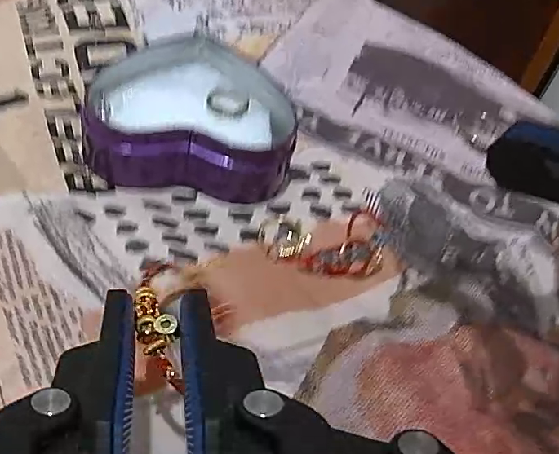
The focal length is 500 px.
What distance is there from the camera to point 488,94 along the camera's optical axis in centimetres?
34.0

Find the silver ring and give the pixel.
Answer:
(228, 104)

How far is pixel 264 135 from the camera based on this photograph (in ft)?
0.77

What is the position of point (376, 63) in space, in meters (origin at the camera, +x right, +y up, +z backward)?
(0.074, 0.115, -0.344)

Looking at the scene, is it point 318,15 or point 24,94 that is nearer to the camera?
point 24,94

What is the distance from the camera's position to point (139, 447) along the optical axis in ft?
0.46

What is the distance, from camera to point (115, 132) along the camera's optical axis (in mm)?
201

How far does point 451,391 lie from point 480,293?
59mm

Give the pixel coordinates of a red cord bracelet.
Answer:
[148, 331]

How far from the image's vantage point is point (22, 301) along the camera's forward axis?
16.2 centimetres

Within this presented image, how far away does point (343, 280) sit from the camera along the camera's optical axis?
0.22 metres

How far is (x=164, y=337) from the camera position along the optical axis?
0.12m

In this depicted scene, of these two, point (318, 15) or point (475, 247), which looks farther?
point (318, 15)

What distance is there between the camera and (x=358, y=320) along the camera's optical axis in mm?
200

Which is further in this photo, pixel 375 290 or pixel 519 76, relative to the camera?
pixel 519 76

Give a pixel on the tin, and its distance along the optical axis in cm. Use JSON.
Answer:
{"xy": [186, 132], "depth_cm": 20.8}

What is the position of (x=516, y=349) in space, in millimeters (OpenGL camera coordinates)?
(110, -56, -205)

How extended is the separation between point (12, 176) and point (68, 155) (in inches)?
1.24

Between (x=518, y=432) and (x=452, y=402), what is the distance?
0.04m

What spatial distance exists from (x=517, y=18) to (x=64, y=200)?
2.08 m
